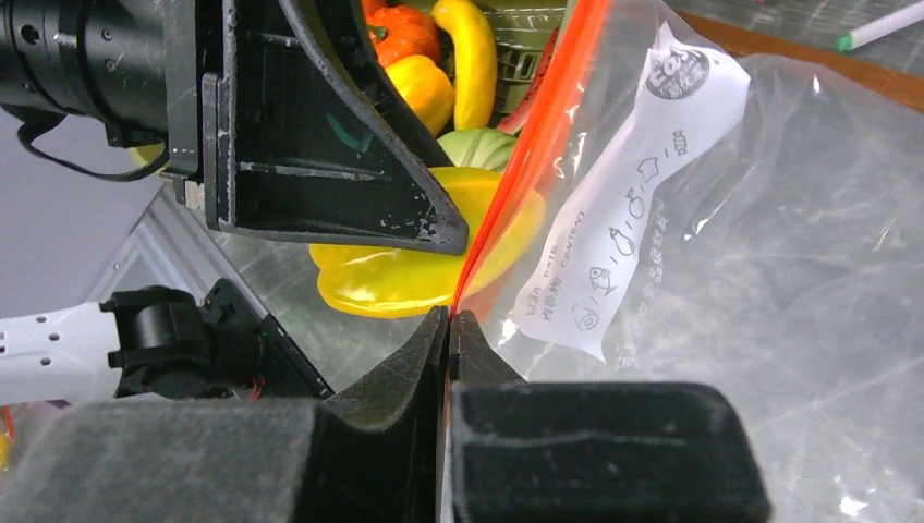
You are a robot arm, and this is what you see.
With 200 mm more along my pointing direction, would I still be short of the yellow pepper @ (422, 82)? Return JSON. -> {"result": true}
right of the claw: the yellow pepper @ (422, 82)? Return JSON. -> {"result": false}
